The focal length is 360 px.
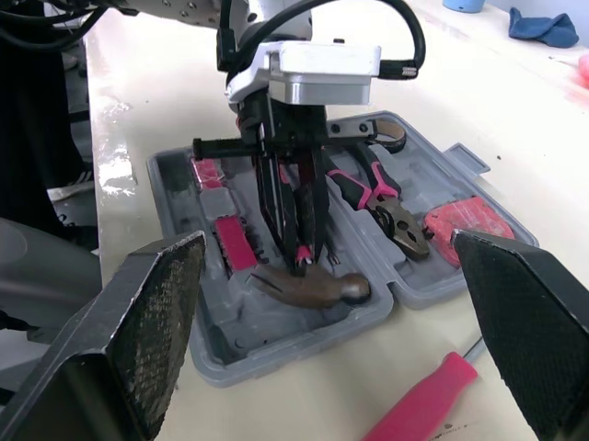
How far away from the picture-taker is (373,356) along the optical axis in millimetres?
208

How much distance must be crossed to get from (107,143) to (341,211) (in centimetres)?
23.9

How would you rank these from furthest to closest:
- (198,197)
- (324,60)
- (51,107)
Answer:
(51,107), (198,197), (324,60)

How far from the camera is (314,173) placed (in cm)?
22.1

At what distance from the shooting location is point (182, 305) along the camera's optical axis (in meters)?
0.082

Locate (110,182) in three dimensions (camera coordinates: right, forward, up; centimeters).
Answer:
(-15.7, 30.4, 3.2)

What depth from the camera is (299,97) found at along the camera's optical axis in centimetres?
15.5

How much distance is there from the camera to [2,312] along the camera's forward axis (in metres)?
0.327

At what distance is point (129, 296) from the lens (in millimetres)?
62

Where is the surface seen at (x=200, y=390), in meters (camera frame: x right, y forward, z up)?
(-0.050, 0.189, -0.090)

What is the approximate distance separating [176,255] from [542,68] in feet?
2.209

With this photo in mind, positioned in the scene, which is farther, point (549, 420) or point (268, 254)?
point (268, 254)

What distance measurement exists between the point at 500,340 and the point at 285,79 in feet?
0.412

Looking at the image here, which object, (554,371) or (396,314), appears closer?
(554,371)

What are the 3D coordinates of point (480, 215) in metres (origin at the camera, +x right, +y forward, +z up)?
(0.138, 0.265, 0.004)

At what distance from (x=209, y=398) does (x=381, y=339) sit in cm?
10.3

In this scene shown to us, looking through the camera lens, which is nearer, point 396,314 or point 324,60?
point 324,60

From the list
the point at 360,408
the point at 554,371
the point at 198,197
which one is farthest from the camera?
the point at 198,197

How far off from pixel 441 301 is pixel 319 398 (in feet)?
0.333

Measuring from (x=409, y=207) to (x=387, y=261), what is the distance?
0.226ft

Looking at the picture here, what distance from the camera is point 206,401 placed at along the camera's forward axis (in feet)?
0.610

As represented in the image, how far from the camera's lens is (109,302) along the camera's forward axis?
6.2 centimetres

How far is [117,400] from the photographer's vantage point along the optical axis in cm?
5.8
